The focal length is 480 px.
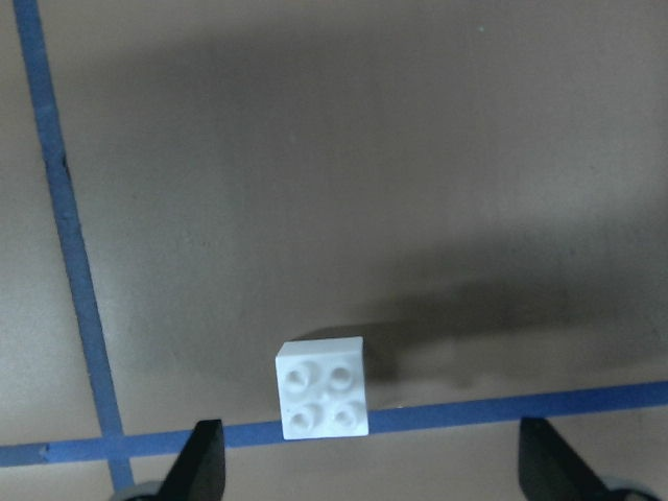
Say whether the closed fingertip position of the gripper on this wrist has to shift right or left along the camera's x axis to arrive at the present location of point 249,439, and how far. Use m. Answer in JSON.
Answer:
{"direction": "left", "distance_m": 0.048}

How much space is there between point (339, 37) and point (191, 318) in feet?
0.401

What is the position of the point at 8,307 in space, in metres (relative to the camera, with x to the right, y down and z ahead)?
(-0.135, 0.023, 0.199)

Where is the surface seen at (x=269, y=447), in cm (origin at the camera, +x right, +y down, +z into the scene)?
(-2.7, 8.0, 19.9)

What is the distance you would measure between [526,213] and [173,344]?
0.482 feet

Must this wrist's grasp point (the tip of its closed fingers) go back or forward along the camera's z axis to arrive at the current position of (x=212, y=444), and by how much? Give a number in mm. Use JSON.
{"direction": "back", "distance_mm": 29}

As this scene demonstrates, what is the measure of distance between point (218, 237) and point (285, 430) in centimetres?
7.7

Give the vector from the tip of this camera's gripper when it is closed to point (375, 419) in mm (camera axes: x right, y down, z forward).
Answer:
(3, 9, 33)

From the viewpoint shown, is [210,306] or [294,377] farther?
[210,306]

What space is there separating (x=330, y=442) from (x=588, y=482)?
0.352ft

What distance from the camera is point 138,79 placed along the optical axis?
0.605 feet

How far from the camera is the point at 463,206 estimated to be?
0.594 feet

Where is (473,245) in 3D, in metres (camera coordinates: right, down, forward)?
(0.051, -0.003, 0.182)

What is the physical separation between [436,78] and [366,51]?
0.090 ft

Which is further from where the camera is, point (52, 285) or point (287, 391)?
point (52, 285)

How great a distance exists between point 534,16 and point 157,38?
0.139 meters

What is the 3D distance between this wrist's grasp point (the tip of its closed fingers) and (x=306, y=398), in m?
0.026

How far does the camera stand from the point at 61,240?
0.194 meters

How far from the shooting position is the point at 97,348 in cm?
19.8

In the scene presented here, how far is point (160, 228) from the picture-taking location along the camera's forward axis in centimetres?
19.1

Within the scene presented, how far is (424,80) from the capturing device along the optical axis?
177 mm

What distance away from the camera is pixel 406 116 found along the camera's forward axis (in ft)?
0.586

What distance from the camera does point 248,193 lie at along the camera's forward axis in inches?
7.34

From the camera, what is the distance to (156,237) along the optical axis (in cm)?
19.1
